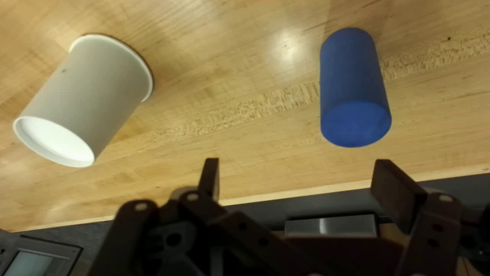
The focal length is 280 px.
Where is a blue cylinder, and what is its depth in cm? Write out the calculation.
Pixel: (354, 88)
Endpoints: (320, 89), (384, 86)
Size in pixels = √((384 − 320)² + (89 − 86)²) = 64 px
Real size ≈ 3.5 cm
Distance from the camera = focal length × real size ÷ size in pixels = 280 × 3.5 ÷ 64 = 15.3 cm
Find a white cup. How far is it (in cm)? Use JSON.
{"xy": [84, 100], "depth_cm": 20.3}
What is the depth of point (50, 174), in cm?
45.2
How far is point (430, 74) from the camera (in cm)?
20.6
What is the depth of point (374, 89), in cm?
15.0
